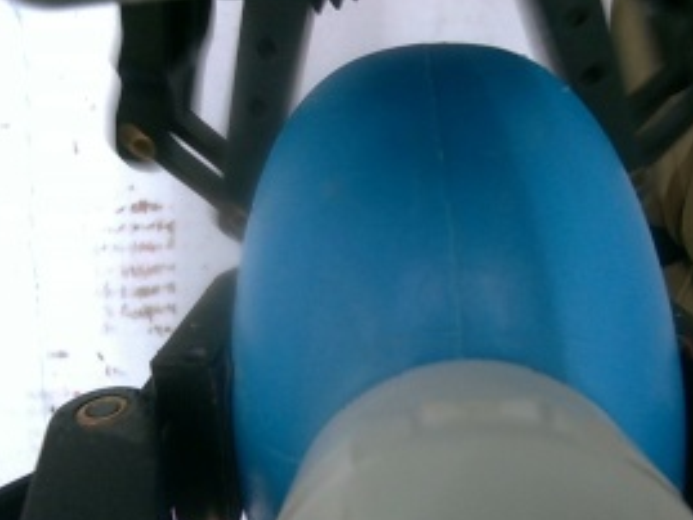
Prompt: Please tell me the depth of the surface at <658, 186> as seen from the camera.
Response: 38.7 centimeters from the camera.

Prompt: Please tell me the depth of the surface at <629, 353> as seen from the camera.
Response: 6.9 centimeters from the camera.

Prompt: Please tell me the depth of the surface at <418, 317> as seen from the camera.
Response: 6.8 centimeters from the camera.

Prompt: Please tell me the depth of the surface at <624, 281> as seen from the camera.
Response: 7.2 centimeters from the camera.

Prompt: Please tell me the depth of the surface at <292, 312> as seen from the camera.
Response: 7.4 centimeters from the camera.

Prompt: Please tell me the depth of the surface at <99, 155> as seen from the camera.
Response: 29.9 centimeters from the camera.

